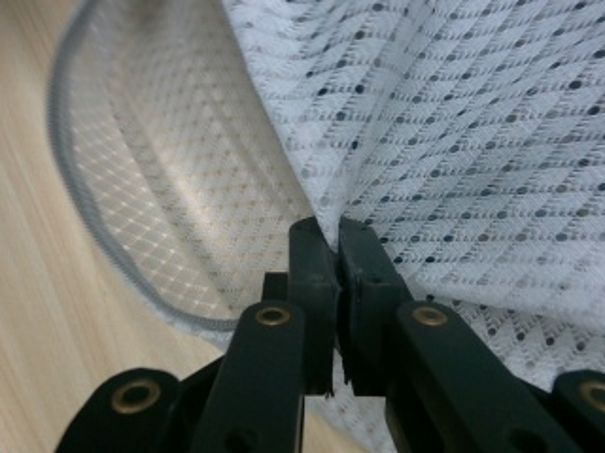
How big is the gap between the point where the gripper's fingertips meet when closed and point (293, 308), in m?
0.041

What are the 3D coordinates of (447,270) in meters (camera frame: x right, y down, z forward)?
(0.041, 0.013, 0.117)

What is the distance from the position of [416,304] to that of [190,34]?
14.0 cm

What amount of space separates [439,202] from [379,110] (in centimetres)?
3.2

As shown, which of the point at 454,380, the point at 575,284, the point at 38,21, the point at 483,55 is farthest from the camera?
the point at 38,21

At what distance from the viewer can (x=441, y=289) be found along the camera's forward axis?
118 millimetres

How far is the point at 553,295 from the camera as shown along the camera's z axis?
0.339 feet

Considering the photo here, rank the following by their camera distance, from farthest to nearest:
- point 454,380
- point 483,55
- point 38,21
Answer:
point 38,21 > point 483,55 > point 454,380

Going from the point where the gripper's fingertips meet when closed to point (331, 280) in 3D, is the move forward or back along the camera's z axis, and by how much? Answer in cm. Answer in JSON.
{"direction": "back", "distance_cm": 3.2}

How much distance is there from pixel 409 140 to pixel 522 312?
59mm

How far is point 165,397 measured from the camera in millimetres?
56

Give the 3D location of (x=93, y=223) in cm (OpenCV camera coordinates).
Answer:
(-7.9, -0.1, 15.3)

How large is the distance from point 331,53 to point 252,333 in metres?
0.075

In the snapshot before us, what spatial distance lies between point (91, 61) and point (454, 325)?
161mm

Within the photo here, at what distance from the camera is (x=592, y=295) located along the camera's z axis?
99 mm

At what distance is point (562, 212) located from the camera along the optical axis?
0.343ft

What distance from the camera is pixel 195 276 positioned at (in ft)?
0.499

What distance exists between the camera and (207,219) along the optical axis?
0.154 metres

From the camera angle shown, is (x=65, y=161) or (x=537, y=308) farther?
(x=65, y=161)

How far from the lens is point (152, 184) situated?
0.158 m

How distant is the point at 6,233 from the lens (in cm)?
15.8

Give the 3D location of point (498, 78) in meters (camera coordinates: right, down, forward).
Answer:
(0.059, -0.045, 0.125)

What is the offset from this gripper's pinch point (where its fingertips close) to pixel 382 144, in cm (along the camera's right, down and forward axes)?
(1.9, -3.2, 1.5)

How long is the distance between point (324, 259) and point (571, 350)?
0.072 metres

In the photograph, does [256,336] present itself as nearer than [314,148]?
Yes

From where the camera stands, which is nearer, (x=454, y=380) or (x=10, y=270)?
(x=454, y=380)

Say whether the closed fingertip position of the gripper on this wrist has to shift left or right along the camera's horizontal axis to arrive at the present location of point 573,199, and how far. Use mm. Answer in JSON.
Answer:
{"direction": "right", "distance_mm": 62}
